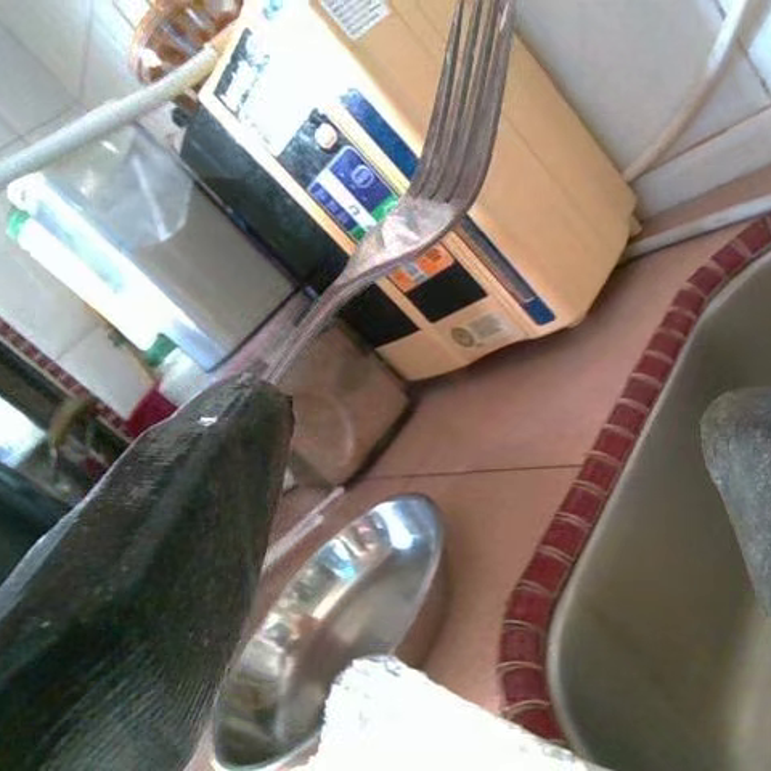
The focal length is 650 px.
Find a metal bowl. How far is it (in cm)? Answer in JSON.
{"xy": [367, 598], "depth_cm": 38.1}
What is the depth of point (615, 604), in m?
0.30
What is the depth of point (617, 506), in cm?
32.0
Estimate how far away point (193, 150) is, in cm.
50.0
